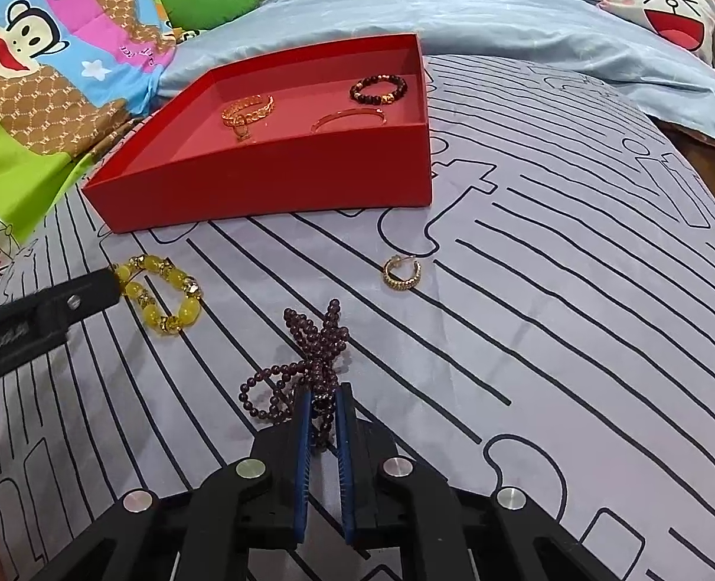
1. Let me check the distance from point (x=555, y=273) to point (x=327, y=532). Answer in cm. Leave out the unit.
14.7
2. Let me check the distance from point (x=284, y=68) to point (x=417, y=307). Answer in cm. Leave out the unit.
33.4
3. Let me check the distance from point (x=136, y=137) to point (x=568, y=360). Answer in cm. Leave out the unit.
34.1
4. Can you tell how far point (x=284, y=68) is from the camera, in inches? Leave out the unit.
13.7
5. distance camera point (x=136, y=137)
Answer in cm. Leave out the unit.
25.4
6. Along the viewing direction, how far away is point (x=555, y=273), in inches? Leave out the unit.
6.2
